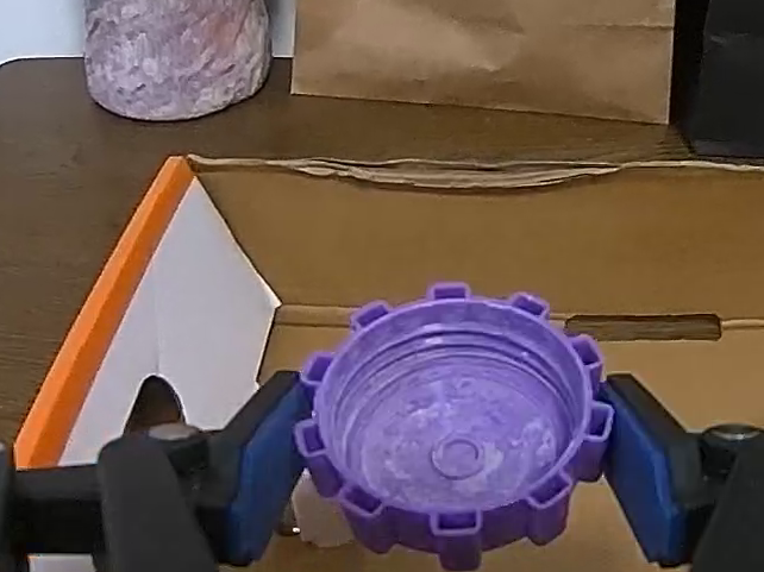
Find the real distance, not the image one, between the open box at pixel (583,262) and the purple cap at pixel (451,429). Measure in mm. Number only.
172
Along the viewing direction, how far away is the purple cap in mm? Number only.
147
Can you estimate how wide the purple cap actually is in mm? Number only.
49
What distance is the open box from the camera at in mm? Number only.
312
